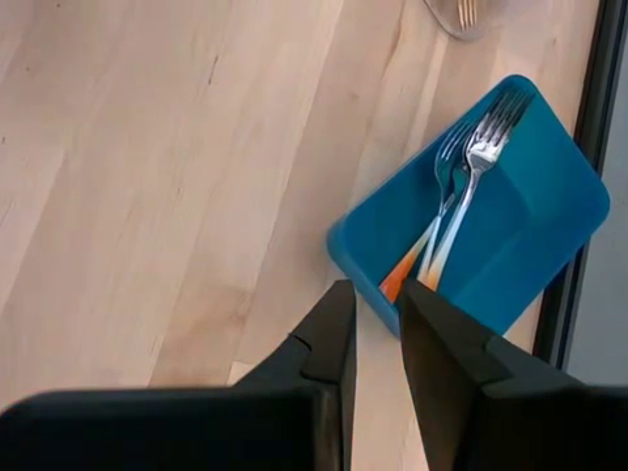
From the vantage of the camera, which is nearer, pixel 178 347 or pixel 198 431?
pixel 198 431

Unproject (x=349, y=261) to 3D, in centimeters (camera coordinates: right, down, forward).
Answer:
(2.4, 1.7, 28.3)

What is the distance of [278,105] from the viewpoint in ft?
1.02

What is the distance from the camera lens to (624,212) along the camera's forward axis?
144.5 cm

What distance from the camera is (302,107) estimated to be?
31.6 cm

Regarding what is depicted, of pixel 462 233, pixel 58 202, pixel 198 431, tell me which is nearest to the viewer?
pixel 198 431

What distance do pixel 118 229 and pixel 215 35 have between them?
5.95 inches

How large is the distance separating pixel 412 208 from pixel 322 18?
0.533ft

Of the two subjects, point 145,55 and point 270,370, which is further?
point 145,55

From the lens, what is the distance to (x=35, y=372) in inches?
10.24

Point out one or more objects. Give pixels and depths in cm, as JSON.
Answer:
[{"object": "blue bin", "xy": [530, 215], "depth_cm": 35.5}]

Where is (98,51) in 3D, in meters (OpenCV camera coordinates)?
(-0.141, -0.121, 0.283)

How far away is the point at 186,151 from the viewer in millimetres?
292

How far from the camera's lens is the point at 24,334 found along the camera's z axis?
260 mm

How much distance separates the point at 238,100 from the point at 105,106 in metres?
0.09

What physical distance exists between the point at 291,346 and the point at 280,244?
9.23 inches

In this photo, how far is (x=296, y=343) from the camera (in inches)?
2.81

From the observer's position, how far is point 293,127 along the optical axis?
31.3cm
